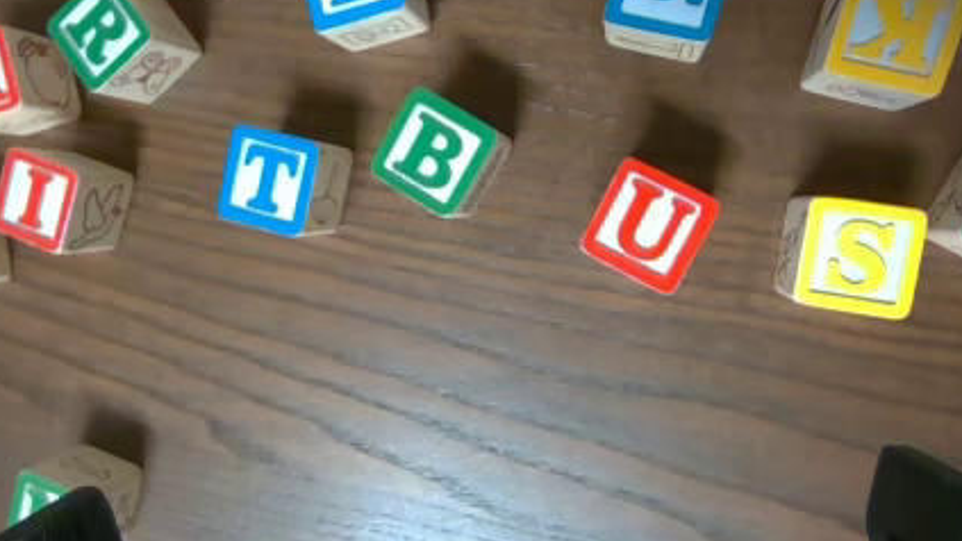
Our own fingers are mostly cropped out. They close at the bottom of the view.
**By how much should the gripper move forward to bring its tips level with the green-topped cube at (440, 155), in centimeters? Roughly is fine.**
14 centimeters

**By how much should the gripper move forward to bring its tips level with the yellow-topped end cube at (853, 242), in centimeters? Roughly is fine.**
11 centimeters

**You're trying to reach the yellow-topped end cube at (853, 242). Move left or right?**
right

